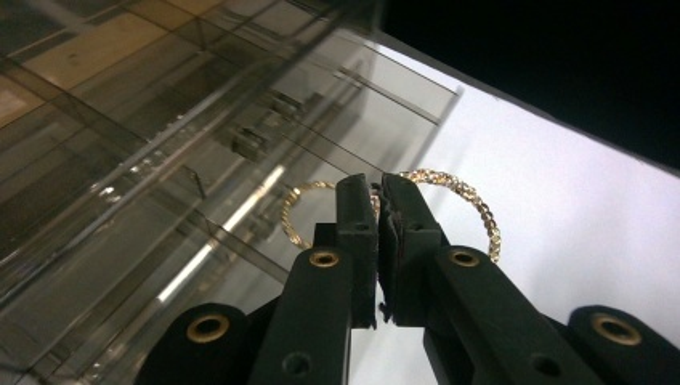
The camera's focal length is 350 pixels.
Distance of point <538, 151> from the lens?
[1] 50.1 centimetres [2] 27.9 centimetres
[2] 27.9 centimetres

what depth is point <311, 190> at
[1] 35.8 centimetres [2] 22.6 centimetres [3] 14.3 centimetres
[2] 22.6 centimetres

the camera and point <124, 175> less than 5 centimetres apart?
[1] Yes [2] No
[2] No

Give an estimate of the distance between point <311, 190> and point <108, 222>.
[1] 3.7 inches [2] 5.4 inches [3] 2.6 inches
[2] 5.4 inches

